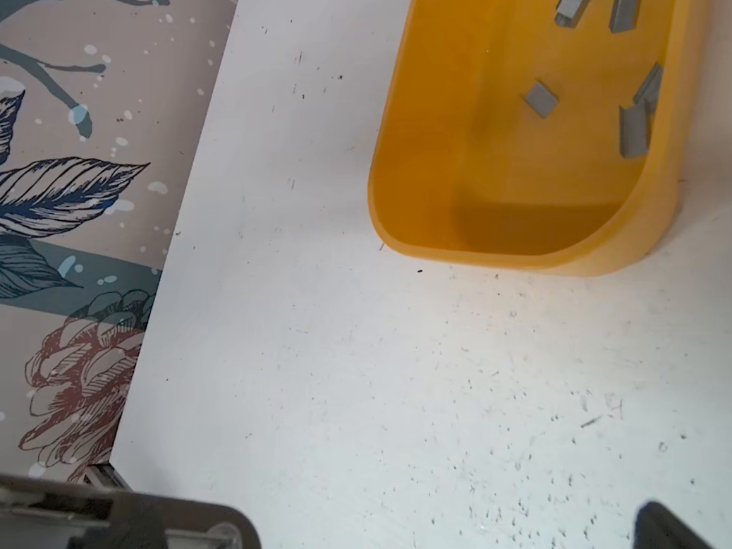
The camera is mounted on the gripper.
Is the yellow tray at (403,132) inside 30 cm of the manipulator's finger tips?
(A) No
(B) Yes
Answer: (B) Yes
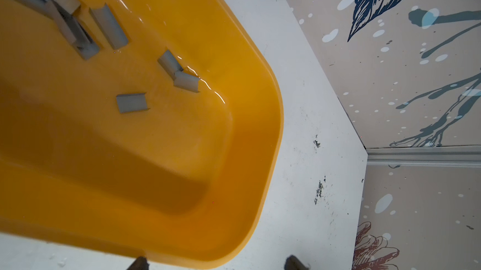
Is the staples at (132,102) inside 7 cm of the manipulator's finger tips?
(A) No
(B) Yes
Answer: (A) No
